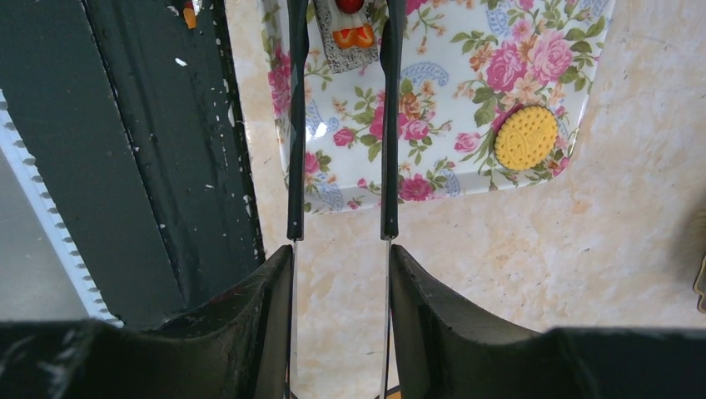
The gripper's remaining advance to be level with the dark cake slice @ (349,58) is 9 centimeters.
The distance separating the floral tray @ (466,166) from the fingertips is 16 centimeters.
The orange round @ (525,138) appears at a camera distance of 26 centimeters.
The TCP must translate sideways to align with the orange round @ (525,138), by 13 centimeters to the right.
